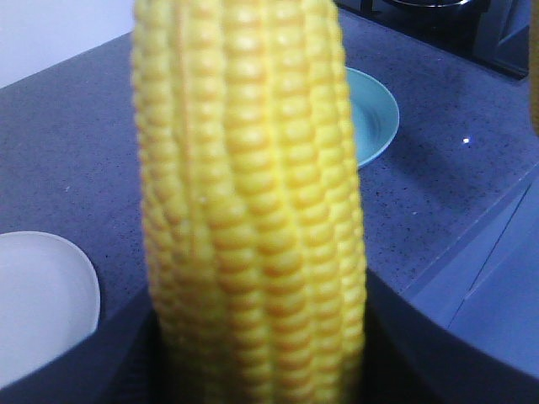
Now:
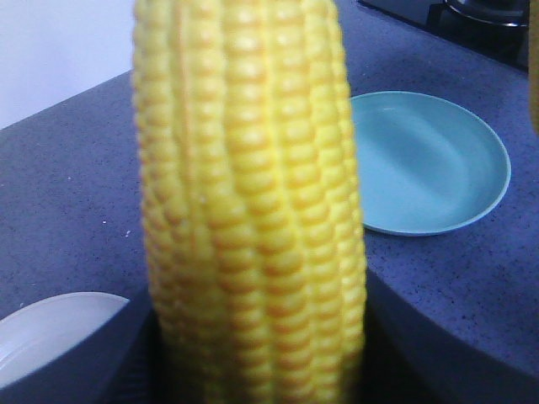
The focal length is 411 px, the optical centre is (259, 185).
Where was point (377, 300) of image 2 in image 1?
on the gripper
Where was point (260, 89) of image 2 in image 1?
moved
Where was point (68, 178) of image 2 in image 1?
[27, 150]
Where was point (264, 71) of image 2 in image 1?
moved
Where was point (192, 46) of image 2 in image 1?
moved
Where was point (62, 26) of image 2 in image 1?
[25, 12]
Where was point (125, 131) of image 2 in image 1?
[83, 109]
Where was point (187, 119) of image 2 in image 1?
moved
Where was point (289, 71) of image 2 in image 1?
moved
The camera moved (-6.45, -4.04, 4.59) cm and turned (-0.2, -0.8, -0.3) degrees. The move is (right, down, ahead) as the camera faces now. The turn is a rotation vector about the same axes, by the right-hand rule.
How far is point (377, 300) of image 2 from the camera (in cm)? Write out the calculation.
Match in image 1: it moves with the camera, so can't triangulate
Depth: about 9.8 cm
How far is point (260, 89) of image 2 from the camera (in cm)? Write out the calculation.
Match in image 1: it moved, so can't triangulate
Depth: about 8.3 cm
